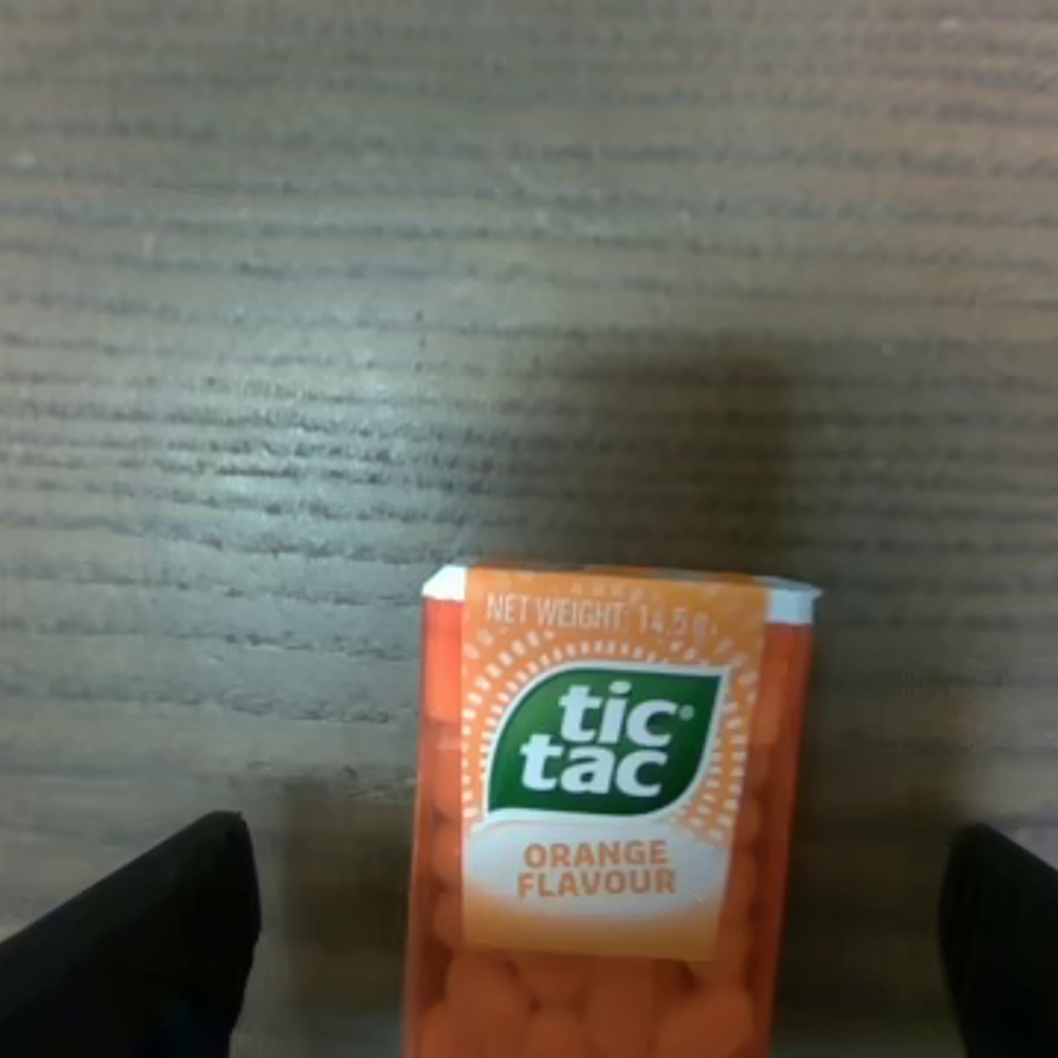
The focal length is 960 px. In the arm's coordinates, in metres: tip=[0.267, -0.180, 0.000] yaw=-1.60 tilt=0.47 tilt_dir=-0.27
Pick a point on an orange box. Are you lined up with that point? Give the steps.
Orange box: at (615, 853)
Spot straight below the gripper: (581, 884)
Gap right in the image ~ 0.002 m
Gap up in the image ~ 0.010 m
Image right, in the arm's axes = (cos(yaw), sin(yaw)) = (cos(-1.60), sin(-1.60)) = (-0.029, -1.000)
Image up, in the arm's axes = (-sin(yaw), cos(yaw)) = (1.000, -0.029)
Move = gap right * image right + gap up * image up = 0.002 * (-0.029, -1.000) + 0.010 * (1.000, -0.029) = (0.010, -0.002) m
Target = tip + move = (0.267, -0.180) + (0.010, -0.002) = (0.277, -0.182) m
Length of the move = sqrt(0.010**2 + (-0.002)**2) = 0.010 m
Lined up (within 0.02 m)? 0.010 < 0.02, so yes
